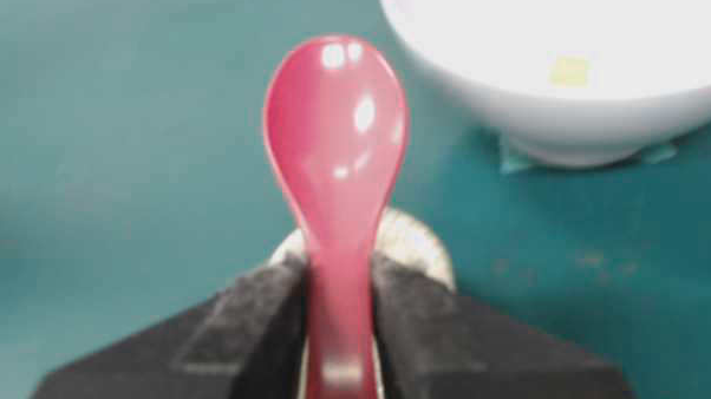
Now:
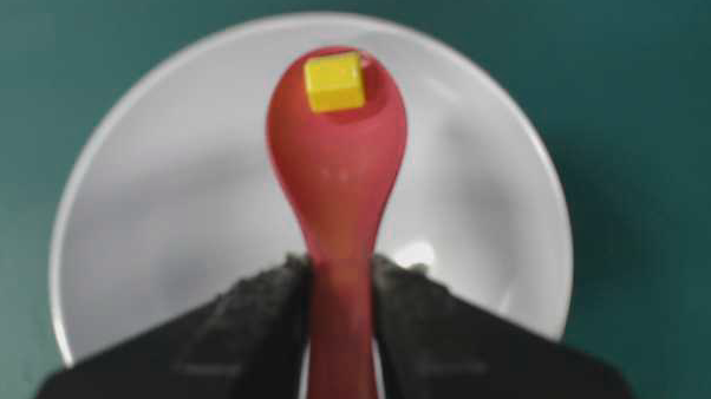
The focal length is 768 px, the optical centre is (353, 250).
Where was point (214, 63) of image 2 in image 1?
out of view
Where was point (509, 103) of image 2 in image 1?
out of view
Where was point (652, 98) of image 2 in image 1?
out of view
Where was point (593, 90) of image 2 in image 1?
out of view
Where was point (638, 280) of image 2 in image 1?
out of view
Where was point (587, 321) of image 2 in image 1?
out of view
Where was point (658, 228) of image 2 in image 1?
out of view
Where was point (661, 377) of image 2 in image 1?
out of view
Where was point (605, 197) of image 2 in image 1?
out of view
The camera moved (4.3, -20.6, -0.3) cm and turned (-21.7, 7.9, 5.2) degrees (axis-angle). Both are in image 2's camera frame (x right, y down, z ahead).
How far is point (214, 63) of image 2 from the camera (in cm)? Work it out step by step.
Match in image 1: out of view, so can't triangulate
Depth ~ 25.1 cm
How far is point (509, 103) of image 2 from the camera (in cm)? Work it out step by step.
Match in image 1: out of view, so can't triangulate
Depth ~ 23.5 cm
